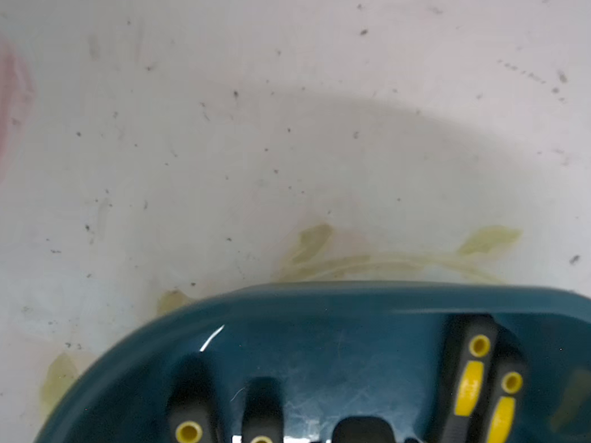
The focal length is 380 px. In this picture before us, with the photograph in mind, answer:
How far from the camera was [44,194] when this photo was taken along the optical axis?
0.484ft

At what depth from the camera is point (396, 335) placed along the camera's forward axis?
14.8 centimetres

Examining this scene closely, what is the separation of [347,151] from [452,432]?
4.44 inches

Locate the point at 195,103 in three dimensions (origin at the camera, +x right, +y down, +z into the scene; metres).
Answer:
(-0.033, -0.038, 0.147)

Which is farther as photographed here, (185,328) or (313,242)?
(313,242)

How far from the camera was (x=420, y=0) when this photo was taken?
0.477ft

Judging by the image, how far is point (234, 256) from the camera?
149 millimetres

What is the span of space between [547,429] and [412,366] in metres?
0.058

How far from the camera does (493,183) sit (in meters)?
0.149

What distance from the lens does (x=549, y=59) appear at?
0.482ft

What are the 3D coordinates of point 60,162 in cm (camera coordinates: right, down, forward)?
(-7.7, -1.8, 14.7)

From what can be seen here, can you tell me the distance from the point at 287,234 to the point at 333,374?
2.18 inches

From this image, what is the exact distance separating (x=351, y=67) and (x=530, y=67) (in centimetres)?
7.5

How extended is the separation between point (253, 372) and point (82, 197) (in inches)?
3.27

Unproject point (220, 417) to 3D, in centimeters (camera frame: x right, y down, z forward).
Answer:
(-2.7, 6.9, 14.6)

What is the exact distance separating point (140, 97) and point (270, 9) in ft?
0.178

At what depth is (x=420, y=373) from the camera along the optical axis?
0.492 feet

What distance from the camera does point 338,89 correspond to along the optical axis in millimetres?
147

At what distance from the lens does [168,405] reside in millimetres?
135

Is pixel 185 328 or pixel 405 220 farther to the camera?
pixel 405 220

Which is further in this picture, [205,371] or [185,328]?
[205,371]
